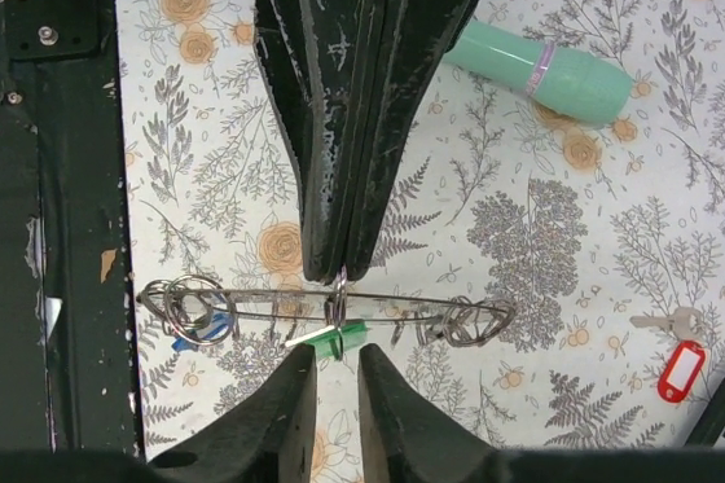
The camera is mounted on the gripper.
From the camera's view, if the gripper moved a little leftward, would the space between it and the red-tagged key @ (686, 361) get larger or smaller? larger
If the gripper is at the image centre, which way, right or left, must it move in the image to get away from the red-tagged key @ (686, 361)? left
